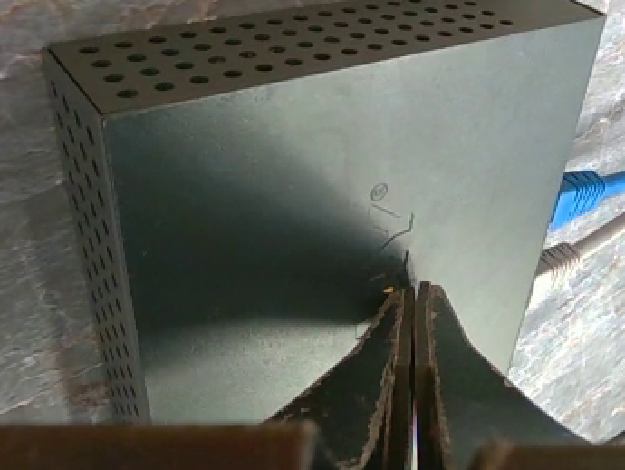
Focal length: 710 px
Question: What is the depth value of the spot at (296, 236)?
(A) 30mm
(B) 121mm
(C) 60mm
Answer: (B) 121mm

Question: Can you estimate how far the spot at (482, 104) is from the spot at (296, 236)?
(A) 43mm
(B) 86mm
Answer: (A) 43mm

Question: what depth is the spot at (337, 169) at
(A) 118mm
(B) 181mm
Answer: (A) 118mm

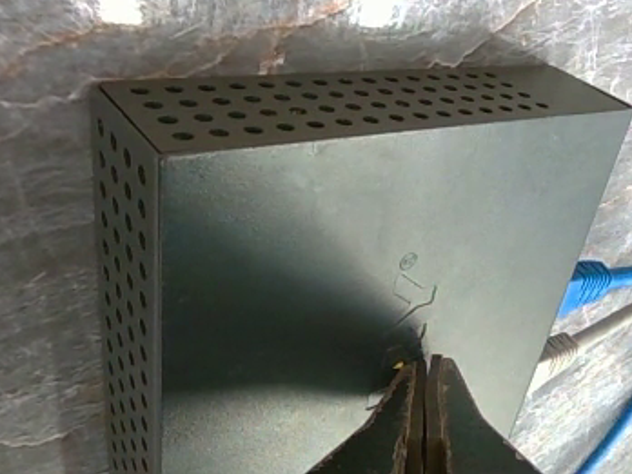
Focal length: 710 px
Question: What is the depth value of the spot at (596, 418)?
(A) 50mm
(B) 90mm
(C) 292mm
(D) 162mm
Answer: (C) 292mm

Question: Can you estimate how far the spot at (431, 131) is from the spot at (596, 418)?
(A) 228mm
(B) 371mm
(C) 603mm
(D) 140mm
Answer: (A) 228mm

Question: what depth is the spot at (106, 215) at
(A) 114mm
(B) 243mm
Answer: (A) 114mm

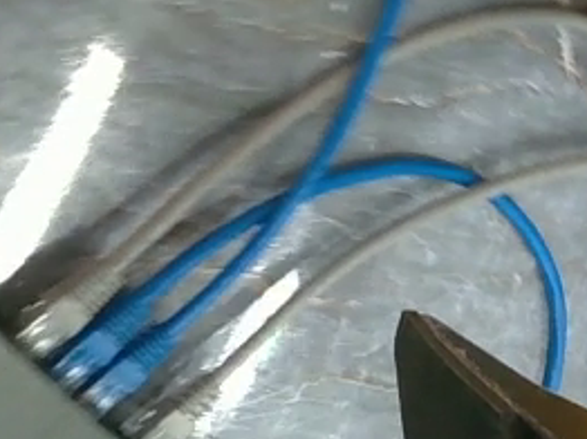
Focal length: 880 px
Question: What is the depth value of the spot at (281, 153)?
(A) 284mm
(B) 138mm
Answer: (A) 284mm

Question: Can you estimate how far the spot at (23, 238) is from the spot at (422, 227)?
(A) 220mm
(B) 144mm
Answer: (B) 144mm

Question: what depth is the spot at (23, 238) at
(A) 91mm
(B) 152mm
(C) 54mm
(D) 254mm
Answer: (D) 254mm

